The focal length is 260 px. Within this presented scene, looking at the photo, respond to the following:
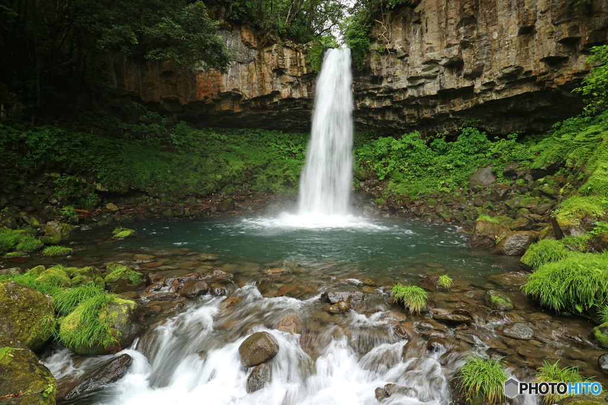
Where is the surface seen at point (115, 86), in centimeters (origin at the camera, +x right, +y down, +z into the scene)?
(-1112, -683, 1547)

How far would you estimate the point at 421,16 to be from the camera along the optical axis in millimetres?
13656

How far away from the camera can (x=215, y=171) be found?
50.7 ft

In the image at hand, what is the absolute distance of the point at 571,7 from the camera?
10.4 m

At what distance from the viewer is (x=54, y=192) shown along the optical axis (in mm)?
10477

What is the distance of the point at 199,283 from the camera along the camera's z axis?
574cm

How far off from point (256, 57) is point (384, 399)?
18076mm

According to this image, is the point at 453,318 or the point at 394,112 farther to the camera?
the point at 394,112

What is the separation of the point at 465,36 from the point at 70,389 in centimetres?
1776

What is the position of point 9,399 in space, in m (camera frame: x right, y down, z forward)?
(-2.77, 1.86, 2.46)

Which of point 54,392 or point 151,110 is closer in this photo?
point 54,392

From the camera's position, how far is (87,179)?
37.8 ft

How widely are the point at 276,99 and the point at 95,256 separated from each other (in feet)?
43.1

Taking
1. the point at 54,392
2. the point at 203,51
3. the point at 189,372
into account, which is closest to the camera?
the point at 54,392

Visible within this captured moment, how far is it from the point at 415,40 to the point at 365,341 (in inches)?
608

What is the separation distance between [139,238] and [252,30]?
47.0ft

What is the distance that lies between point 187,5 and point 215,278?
14768 mm

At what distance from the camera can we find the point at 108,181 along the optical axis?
11867 mm

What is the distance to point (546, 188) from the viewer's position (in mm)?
9734

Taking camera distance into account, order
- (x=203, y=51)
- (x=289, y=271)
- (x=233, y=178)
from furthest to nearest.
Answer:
1. (x=233, y=178)
2. (x=203, y=51)
3. (x=289, y=271)

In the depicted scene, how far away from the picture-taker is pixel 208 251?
27.4ft

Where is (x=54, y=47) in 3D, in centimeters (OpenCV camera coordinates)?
(-1272, -791, 1339)

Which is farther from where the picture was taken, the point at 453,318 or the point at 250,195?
the point at 250,195
